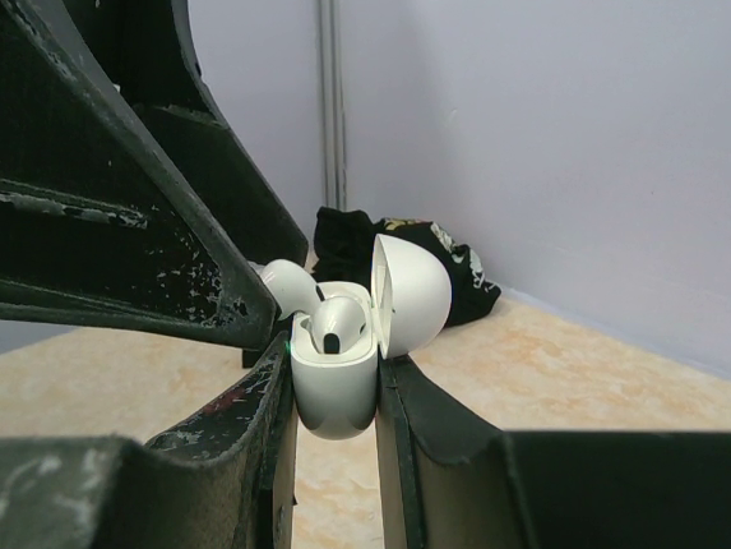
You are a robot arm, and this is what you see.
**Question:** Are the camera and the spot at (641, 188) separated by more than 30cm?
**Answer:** yes

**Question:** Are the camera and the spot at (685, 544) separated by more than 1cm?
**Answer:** yes

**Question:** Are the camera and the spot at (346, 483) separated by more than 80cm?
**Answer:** no

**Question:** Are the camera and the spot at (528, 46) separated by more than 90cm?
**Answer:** no

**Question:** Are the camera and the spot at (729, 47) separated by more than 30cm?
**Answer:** yes

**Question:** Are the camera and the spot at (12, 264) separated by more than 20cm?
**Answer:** no

